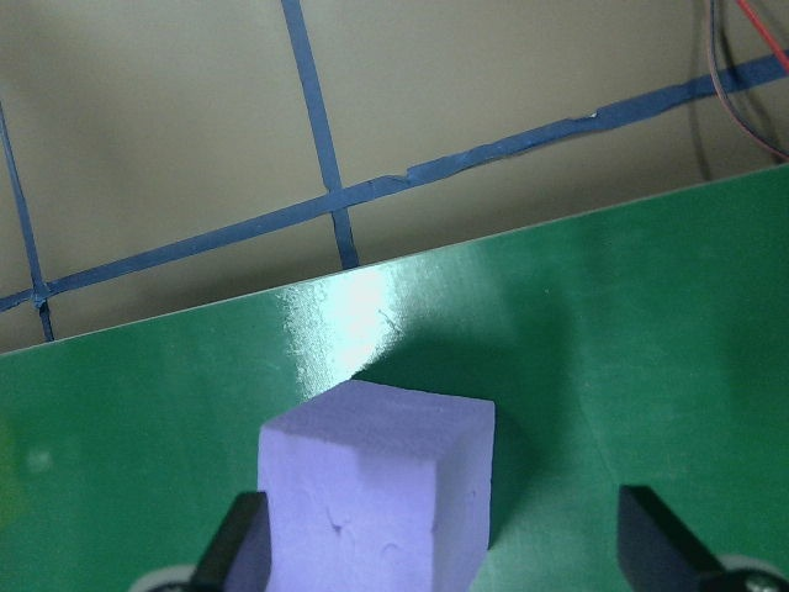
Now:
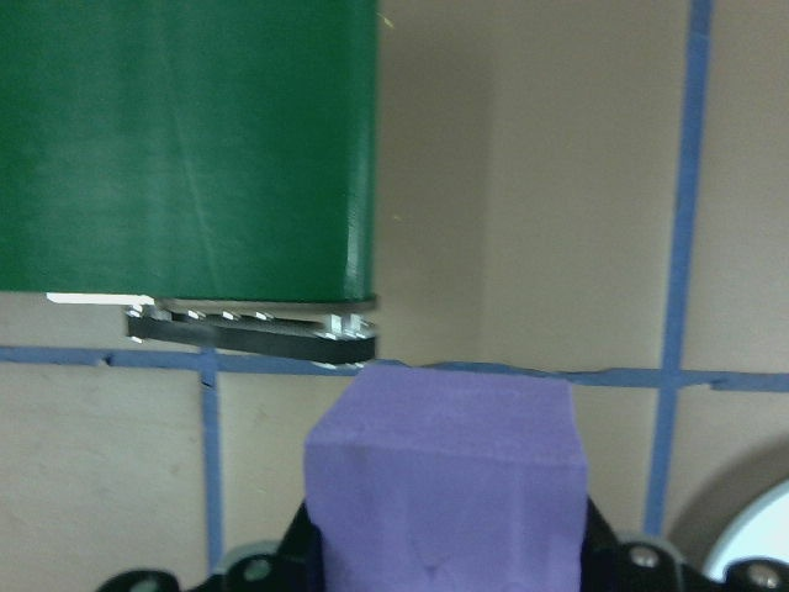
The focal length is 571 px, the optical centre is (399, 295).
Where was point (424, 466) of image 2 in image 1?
moved
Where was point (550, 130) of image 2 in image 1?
out of view
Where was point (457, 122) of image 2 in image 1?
out of view
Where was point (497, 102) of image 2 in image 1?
out of view
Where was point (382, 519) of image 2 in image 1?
moved
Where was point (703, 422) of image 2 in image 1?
out of view
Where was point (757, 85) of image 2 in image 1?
out of view
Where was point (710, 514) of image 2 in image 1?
out of view
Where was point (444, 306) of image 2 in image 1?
out of view
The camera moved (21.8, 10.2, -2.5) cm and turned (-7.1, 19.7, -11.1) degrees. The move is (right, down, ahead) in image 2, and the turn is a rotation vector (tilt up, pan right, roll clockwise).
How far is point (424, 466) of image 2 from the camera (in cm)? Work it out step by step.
In image 1: it moved, so can't triangulate
Depth ≈ 12.0 cm
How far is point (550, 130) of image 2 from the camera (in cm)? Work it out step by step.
In image 1: out of view, so can't triangulate
Depth ≈ 27.1 cm
